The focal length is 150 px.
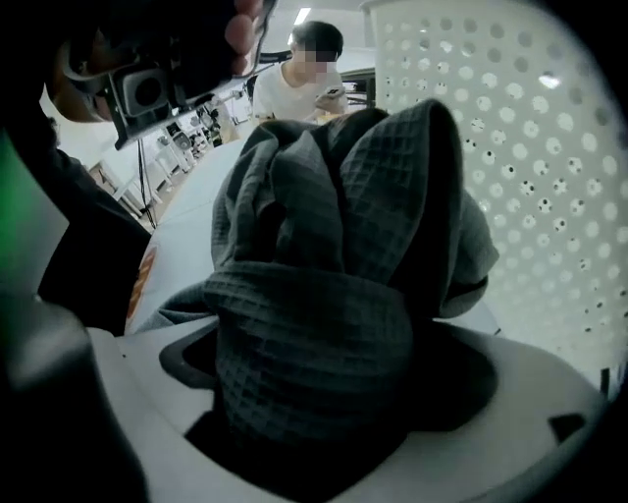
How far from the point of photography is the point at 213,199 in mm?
233

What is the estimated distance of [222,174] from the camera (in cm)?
28.9

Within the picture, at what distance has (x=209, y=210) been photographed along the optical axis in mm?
216

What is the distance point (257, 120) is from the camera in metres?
0.646

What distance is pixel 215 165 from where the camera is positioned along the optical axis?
0.335 meters

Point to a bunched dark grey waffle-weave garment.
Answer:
(335, 247)
